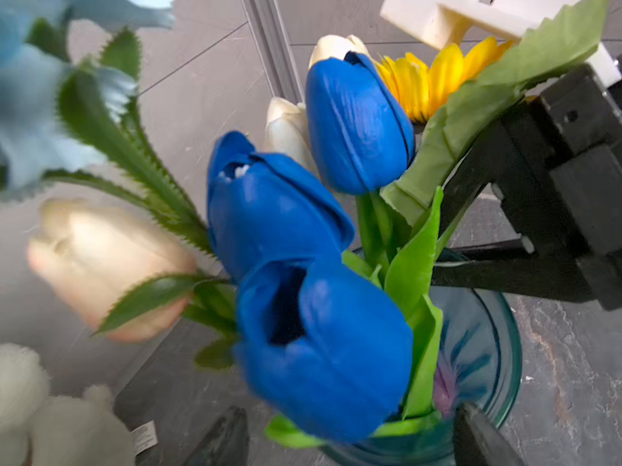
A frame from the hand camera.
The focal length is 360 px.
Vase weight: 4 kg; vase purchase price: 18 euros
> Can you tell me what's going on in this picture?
A close-up view looks down on a bunch of artificial flowers in a glass vase, with black mechanical parts beside it and a fluffy white toy in the corner.
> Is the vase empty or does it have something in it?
The vase has artificial flower stems in it.
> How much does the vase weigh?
4 kg
> Measure how far pixel (538,456) and the sunflower at (437,76) are from each other. In centimeters, please.
31.0 cm
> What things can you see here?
Artificial flowers, a glass vase, a white plush toy, black mechanical parts
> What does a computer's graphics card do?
It processes and produces the images that are shown on the screen.
